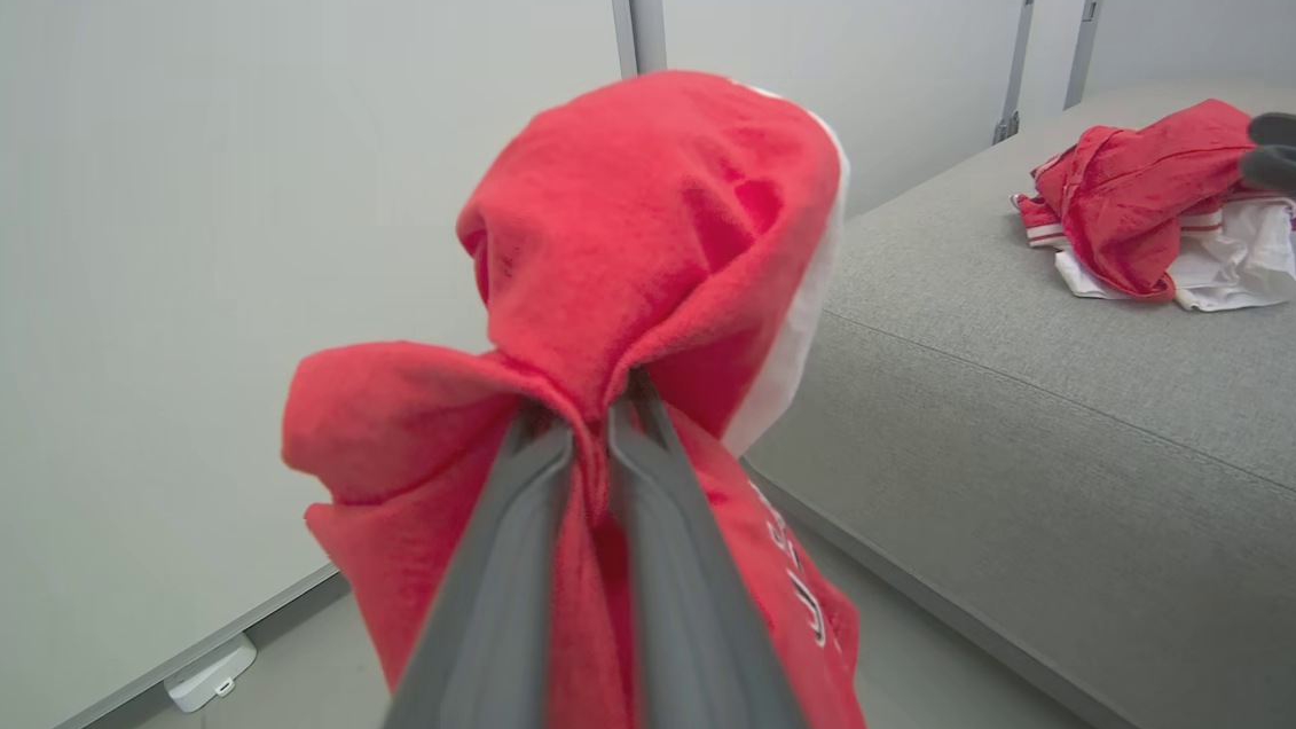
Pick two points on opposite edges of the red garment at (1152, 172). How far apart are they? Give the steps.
Physical size ≈ 14.9 cm
Edge pixels: (1081, 261), (1211, 100)
Size in the image = √((1211 - 1081)² + (261 - 100)²) = 207 px
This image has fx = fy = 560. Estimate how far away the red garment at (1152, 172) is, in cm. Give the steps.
Depth = focal length × physical size / size in the image = 560 × 14.9 / 207 = 40.3 cm
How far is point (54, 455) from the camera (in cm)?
48.3
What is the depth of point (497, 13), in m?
0.591
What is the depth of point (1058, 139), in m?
0.746
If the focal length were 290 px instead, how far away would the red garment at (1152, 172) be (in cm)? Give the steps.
Depth = focal length × physical size / size in the image = 290 × 14.9 / 207 = 20.9 cm
